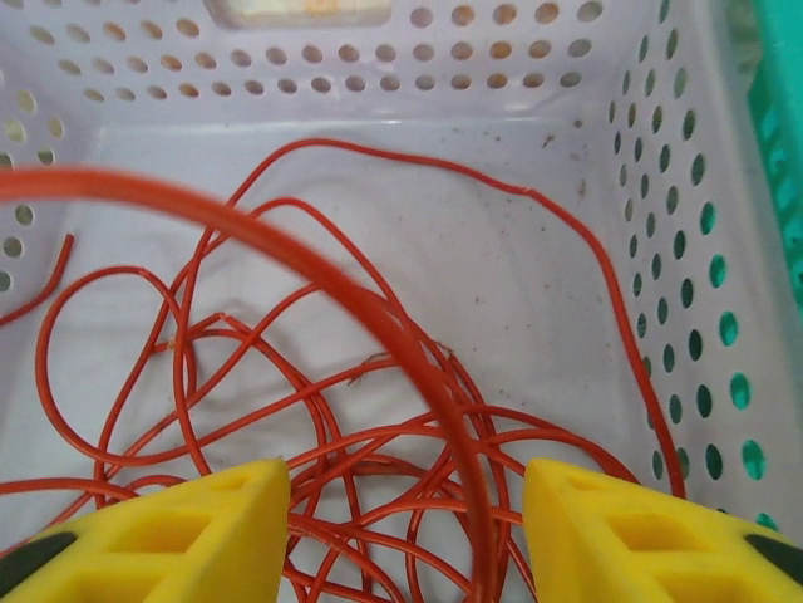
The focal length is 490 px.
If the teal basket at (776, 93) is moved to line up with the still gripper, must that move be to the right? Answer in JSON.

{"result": false}

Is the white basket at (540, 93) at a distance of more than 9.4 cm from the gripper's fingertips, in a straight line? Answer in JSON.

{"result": true}

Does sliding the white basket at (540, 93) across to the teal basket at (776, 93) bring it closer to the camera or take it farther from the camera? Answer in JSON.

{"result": "closer"}

